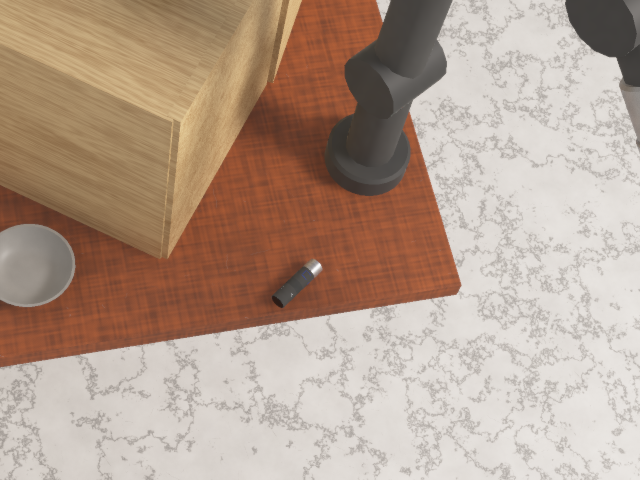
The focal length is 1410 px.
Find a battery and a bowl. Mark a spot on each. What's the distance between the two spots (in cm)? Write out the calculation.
Battery: at (296, 283), depth ~ 154.2 cm
Bowl: at (34, 265), depth ~ 152.4 cm
Difference across the image ~ 28.5 cm
Depth difference = 154.2 - 152.4 = 1.8 cm
Straight-line distance = sqrt(difference across the image**2 + depth difference**2) = sqrt(28.5**2 + 1.8**2) = 28.6 cm
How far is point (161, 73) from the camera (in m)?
1.322
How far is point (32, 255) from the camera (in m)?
1.529
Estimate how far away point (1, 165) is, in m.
1.525
